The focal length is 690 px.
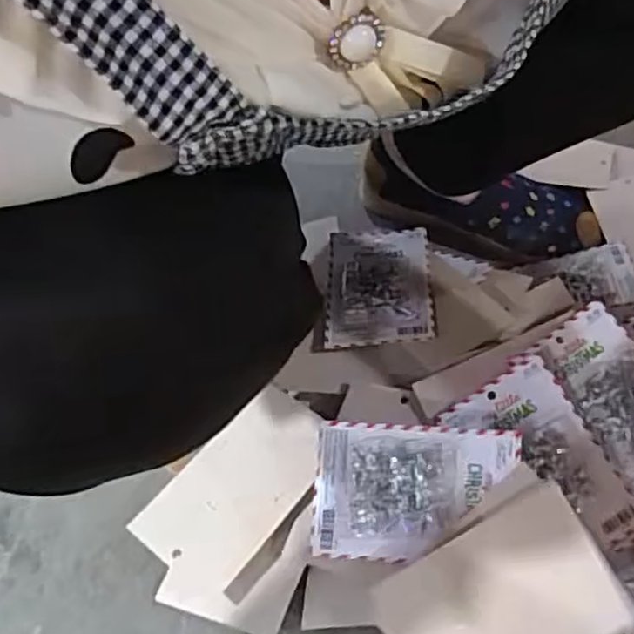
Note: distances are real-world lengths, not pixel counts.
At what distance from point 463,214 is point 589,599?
0.343 m

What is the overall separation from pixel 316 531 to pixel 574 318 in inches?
8.74

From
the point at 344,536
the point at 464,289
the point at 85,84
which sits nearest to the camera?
the point at 85,84

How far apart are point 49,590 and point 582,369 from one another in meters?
0.369

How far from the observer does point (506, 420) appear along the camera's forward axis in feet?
1.424

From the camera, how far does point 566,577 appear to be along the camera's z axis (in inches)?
13.49

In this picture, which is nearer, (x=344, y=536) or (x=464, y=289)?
(x=344, y=536)

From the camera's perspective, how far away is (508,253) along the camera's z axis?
1.937ft

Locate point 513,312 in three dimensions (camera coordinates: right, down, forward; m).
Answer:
(0.158, -0.003, 0.522)

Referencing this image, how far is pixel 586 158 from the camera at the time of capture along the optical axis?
65.4cm

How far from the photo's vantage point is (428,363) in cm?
48.8

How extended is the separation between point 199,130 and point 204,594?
0.330 metres

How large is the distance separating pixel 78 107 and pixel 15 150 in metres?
0.018

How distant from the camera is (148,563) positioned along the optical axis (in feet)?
1.559

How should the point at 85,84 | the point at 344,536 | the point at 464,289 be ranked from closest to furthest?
the point at 85,84 → the point at 344,536 → the point at 464,289

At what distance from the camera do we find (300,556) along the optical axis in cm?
43.9

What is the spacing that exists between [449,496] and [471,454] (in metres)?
0.029

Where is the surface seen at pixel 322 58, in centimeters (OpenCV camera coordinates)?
(0.4, -8.5, 23.0)

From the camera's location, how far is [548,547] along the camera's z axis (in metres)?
0.350

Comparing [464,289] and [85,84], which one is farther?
[464,289]

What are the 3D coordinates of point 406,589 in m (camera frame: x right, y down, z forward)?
(0.054, 0.154, 0.388)

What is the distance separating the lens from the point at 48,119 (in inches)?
7.19
